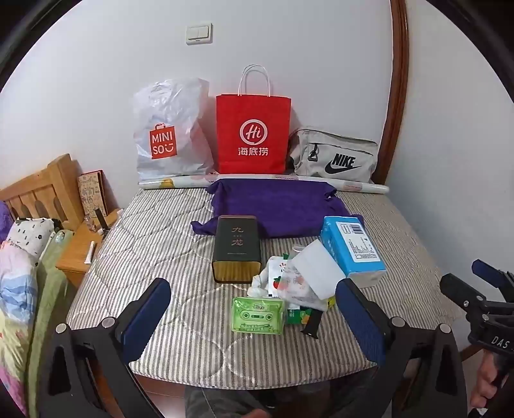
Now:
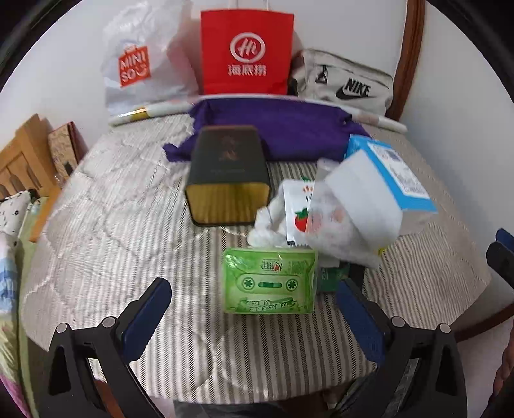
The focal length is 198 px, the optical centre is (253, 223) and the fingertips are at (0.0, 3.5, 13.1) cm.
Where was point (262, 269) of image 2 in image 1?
[253, 308]
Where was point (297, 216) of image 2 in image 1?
[274, 281]
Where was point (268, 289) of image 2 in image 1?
[256, 318]
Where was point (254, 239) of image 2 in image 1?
[250, 292]
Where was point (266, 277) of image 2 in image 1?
[255, 312]
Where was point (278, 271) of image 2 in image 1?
[262, 309]
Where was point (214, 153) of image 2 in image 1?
[228, 239]
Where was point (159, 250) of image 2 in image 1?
[192, 295]
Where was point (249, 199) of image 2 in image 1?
[249, 268]
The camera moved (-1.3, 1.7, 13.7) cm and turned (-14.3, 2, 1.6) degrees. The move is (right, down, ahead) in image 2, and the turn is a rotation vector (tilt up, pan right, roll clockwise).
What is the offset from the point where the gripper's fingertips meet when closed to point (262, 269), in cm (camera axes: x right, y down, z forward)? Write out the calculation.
Match in image 1: (253, 308)
Lens distortion: too large to triangulate
Depth by eye ~ 14.1 cm
Right of the camera = (x - centre x) * depth / focal length = (262 - 253) * 14.1 / 198 = 0.6 cm
Down from the camera = (y - centre y) * depth / focal length = (269 - 223) * 14.1 / 198 = 3.3 cm
Offset = (right, down, depth) - fingertips = (0.6, 3.3, 14.1) - (0.0, 3.5, 13.1) = (0.6, -0.2, 1.0) cm
Between the fingers? maybe
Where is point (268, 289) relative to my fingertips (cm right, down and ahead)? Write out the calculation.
Match in image 1: (256, 318)
Lens distortion: too large to triangulate
Depth by eye ~ 14.0 cm
Right of the camera ~ 1.1 cm
Down from the camera ~ 4.9 cm
Offset = (right, down, depth) - fingertips = (1.1, 4.9, 14.0) - (0.0, 3.5, 13.1) = (1.1, 1.4, 0.9) cm
Between the fingers? maybe
